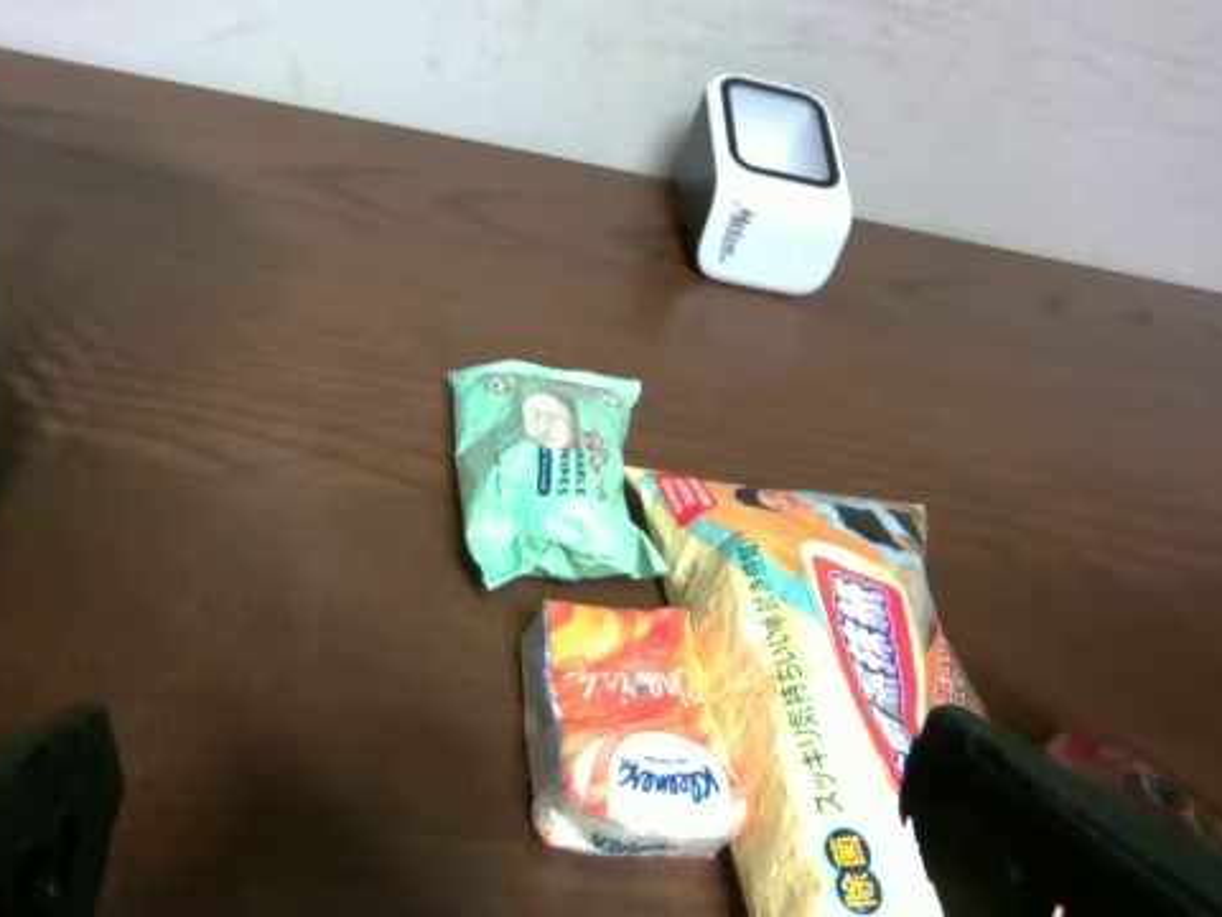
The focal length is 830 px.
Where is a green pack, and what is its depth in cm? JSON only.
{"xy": [543, 419], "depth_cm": 31.7}
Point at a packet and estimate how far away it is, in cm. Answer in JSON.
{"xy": [798, 569], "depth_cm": 26.3}
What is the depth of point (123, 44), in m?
0.51
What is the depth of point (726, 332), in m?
0.47
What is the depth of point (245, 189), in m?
0.45
